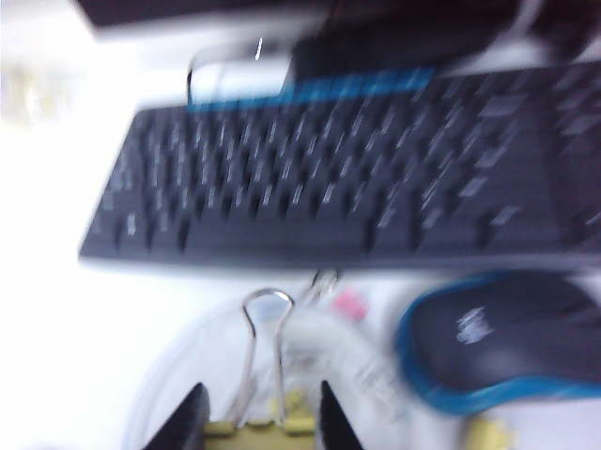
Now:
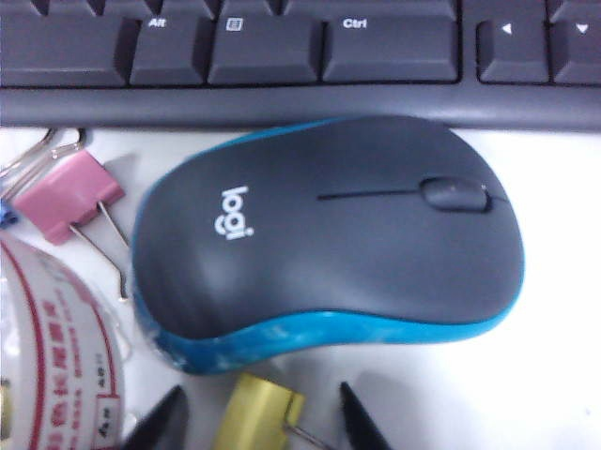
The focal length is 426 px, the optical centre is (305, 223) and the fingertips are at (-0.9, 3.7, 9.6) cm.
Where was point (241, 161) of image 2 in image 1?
[465, 301]
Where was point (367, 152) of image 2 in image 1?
[529, 295]
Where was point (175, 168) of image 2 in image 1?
[419, 300]
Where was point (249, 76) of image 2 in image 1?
[440, 249]
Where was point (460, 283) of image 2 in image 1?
[597, 364]
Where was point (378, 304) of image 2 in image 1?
[556, 374]
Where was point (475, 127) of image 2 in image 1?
[580, 277]
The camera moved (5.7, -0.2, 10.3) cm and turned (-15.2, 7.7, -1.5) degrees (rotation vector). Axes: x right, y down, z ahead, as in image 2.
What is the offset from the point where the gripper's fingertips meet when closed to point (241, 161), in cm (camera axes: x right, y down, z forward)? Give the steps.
Match in image 1: (465, 301)
Lens distortion: small
Corrected for the turn = (465, 301) rotated by (15.2, -7.7, 1.5) degrees = (400, 189)
Disparity in x = 400 − 241 = 159 px
Pixels from centre = 400 − 305 = 95 px
Depth = (focal length × move right − pixels from centre × move ahead) ÷ disparity = (426 × 5.7 − 95 × 10.3) ÷ 159 = (2428.2 − 978.5) ÷ 159 = 1449.7 ÷ 159 = 9.1 cm
Right of the camera = (x − centre x) × depth ÷ focal length = (241 − 305) × 9.1 ÷ 426 = -1.4 cm
Down from the camera = (y − centre y) × depth ÷ focal length = (161 − 223) × 9.1 ÷ 426 = -1.3 cm
From the fingertips = (right, down, depth) − fingertips = (-1.4, -1.3, 9.1) − (-0.9, 3.7, 9.6) = (-0.5, -5.0, -0.5) cm
Is that point where the fingertips would close? no
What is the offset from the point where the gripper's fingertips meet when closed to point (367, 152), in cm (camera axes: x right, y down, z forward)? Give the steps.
Match in image 1: (529, 295)
Lens distortion: small
Corrected for the turn = (529, 295) rotated by (15.2, -7.7, 1.5) degrees = (458, 185)
Disparity in x = 458 − 367 = 91 px
Pixels from centre = 458 − 305 = 153 px
Depth = (focal length × move right − pixels from centre × move ahead) ÷ disparity = (426 × 5.7 − 153 × 10.3) ÷ 91 = (2428.2 − 1575.9) ÷ 91 = 852.3 ÷ 91 = 9.4 cm
Right of the camera = (x − centre x) × depth ÷ focal length = (367 − 305) × 9.4 ÷ 426 = 1.4 cm
Down from the camera = (y − centre y) × depth ÷ focal length = (152 − 223) × 9.4 ÷ 426 = -1.6 cm
From the fingertips = (right, down, depth) − fingertips = (1.4, -1.6, 9.4) − (-0.9, 3.7, 9.6) = (2.3, -5.3, -0.2) cm
Is that point where the fingertips would close? no
